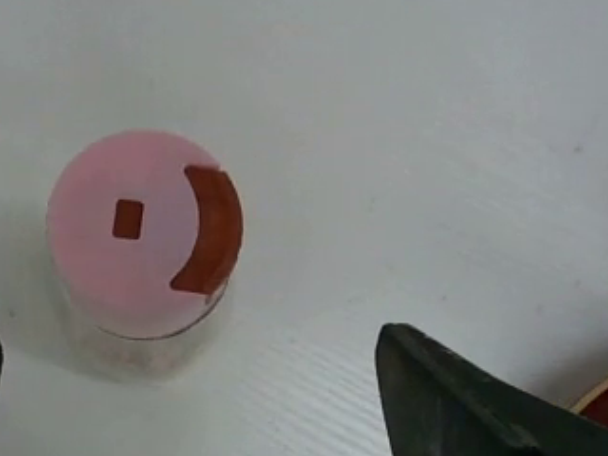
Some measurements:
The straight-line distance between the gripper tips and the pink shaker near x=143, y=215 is 39 millimetres.
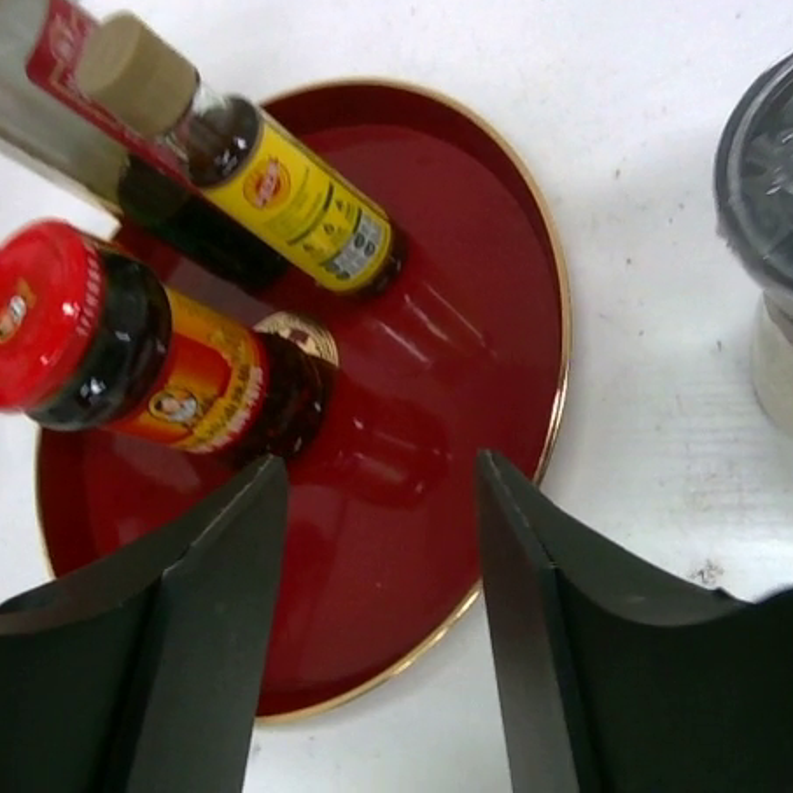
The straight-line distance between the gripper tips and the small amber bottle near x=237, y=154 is 138 millimetres.
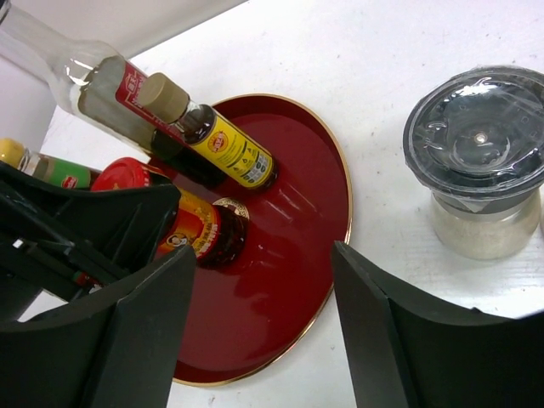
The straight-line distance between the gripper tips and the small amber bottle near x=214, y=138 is 149 millimetres.
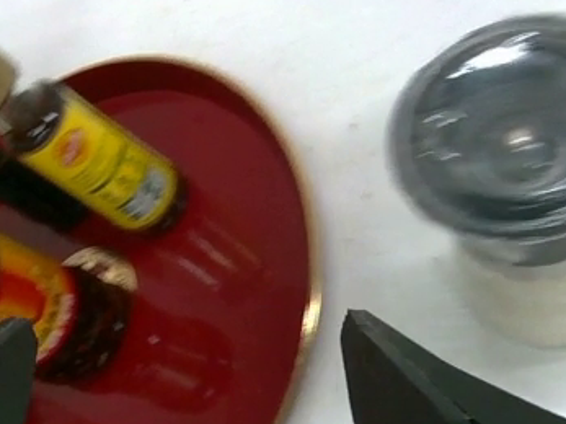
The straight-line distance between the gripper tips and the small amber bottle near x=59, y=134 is 161 millimetres.
